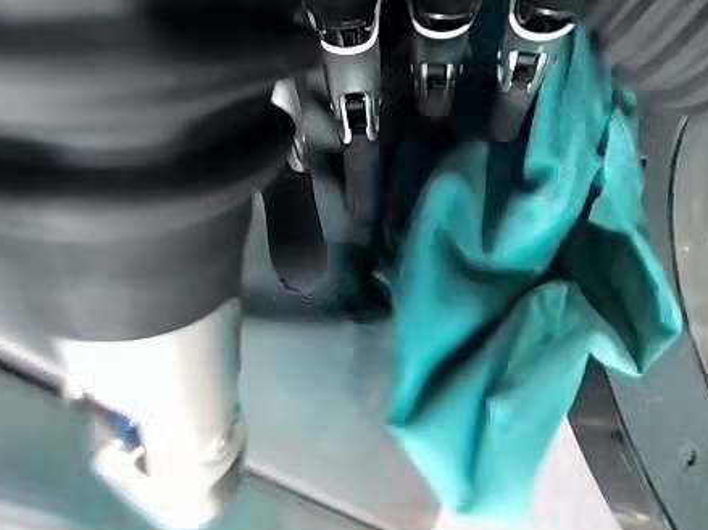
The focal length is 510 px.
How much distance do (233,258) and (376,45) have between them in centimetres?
7.2

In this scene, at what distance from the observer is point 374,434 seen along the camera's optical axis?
197 mm

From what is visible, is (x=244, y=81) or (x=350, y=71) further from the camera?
(x=350, y=71)

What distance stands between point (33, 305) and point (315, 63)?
0.05 m

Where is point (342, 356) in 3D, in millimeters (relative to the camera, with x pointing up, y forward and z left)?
(-33, 186, 4)

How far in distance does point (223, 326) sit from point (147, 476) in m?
0.05

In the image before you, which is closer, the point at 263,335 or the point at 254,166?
the point at 254,166

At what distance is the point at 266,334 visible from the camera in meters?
0.17

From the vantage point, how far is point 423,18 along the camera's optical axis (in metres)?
0.12

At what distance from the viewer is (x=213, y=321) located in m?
0.08

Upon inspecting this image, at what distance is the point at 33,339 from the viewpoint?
0.375 feet

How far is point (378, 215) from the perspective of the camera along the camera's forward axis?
160mm

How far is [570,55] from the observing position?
0.13m

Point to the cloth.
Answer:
(536, 292)

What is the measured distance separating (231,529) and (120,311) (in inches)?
5.32

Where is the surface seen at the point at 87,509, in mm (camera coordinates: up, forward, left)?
(-66, 141, 71)

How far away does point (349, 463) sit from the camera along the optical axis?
0.639ft

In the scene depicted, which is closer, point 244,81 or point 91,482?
point 244,81
